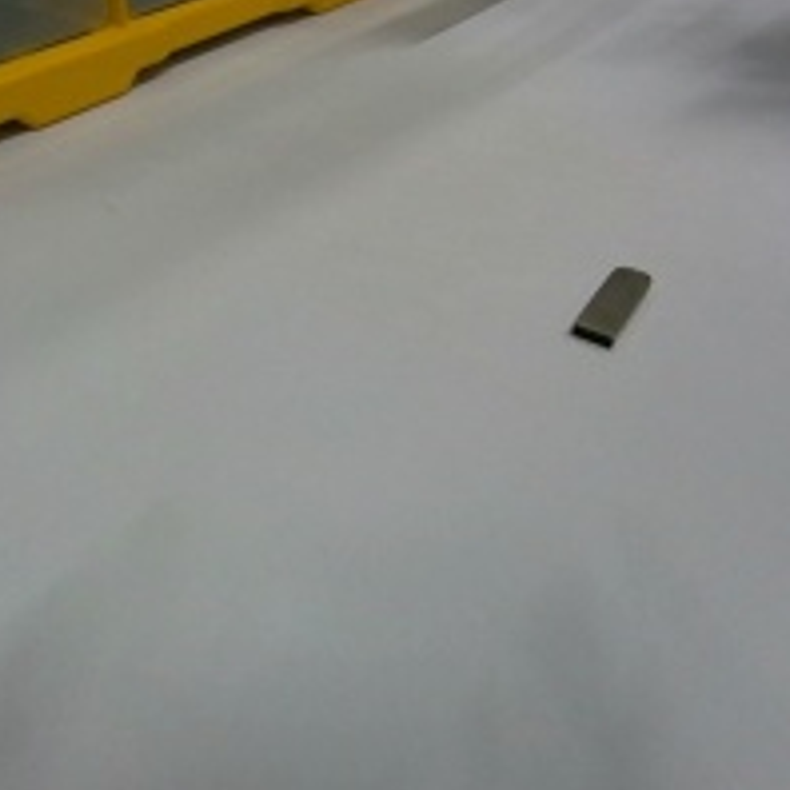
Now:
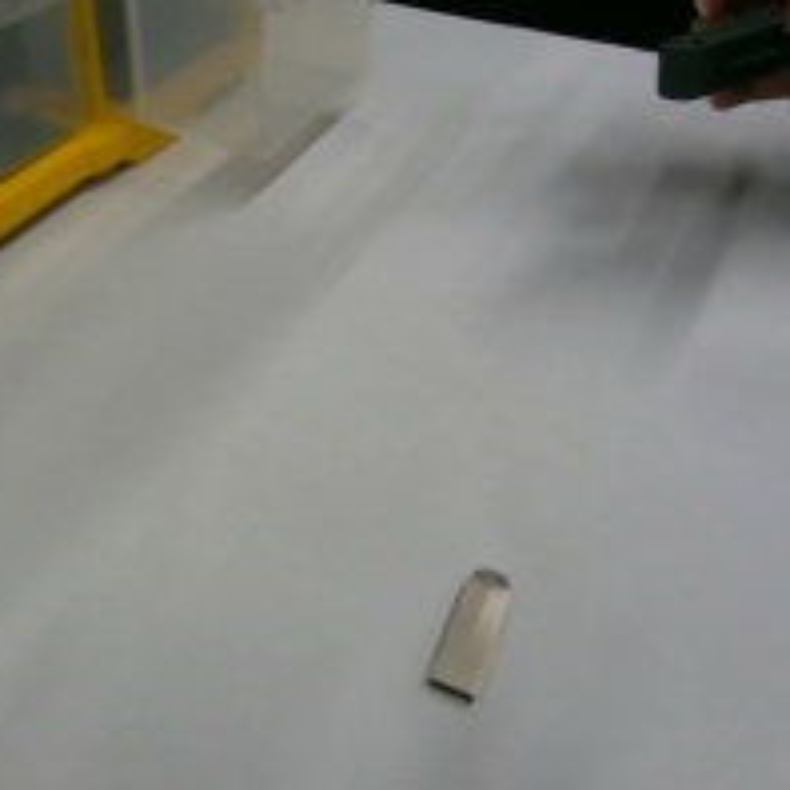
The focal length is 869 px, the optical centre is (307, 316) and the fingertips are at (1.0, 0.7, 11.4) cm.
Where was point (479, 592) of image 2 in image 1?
[625, 281]
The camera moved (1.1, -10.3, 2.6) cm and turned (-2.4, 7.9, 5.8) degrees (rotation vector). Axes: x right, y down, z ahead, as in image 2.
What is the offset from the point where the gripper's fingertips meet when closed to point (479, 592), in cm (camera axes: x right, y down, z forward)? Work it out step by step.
In image 1: (625, 281)
Lens distortion: small
Without the rotation = (625, 281) rotated by (2.4, -7.9, -5.8) degrees = (489, 222)
Shift in y = 222 − 592 = -370 px
Pixels from centre = 222 − 316 = -94 px
Depth = (focal length × move down − pixels from centre × move ahead) / shift = (869 × (-10.3) − (-94) × 2.6) / (-370) = (-8950.7 − (-244.4)) / (-370) = -8706.3 / (-370) = 23.5 cm
Right of the camera = (x − centre x) × depth / focal length = (479 − 307) × 23.5 / 869 = 4.7 cm
Down from the camera = (y − centre y) × depth / focal length = (592 − 316) × 23.5 / 869 = 7.5 cm
From the fingertips = (right, down, depth) − fingertips = (4.7, 7.5, 23.5) − (1.0, 0.7, 11.4) = (3.7, 6.8, 12.1) cm
Would the fingertips close on that exact spot? no
